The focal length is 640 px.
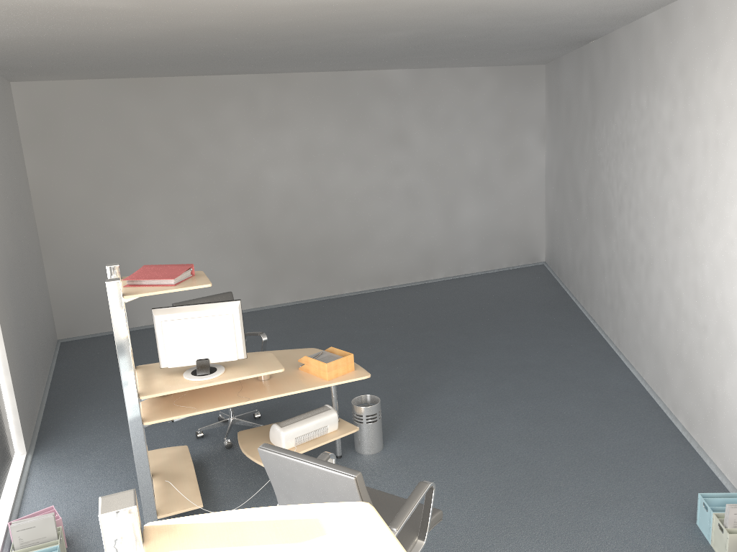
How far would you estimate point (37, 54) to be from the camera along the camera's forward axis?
504 centimetres

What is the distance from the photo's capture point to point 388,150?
8.71 m

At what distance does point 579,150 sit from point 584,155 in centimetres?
22

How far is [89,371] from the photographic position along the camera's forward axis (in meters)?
6.56

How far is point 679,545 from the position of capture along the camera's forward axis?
340 cm

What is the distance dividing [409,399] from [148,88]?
15.8ft

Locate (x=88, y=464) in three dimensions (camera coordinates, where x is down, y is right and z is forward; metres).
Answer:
(1.38, -2.05, 4.67)

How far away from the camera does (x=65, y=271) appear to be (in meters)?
7.51

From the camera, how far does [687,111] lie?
4.31 m

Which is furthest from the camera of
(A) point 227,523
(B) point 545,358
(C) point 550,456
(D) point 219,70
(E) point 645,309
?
(D) point 219,70

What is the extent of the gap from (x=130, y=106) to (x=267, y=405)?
4.12 metres

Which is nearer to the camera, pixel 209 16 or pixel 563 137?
pixel 209 16

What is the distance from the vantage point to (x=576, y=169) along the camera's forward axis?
7.62m

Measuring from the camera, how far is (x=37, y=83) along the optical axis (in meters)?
7.04

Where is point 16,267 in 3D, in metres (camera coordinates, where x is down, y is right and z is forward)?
(-0.07, -3.09, 5.60)

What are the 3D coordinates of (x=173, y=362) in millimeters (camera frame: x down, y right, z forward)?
(518, -1168, 3815)

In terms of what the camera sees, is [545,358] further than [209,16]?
Yes

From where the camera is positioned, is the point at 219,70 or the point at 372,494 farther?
the point at 219,70

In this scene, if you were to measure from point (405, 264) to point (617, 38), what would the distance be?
14.0 feet

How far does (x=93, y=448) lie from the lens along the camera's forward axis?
4.92 m

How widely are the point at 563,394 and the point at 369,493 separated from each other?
2743 millimetres

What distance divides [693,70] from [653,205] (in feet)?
3.86

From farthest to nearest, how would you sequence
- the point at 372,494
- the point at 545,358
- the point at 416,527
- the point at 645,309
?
the point at 545,358 → the point at 645,309 → the point at 372,494 → the point at 416,527
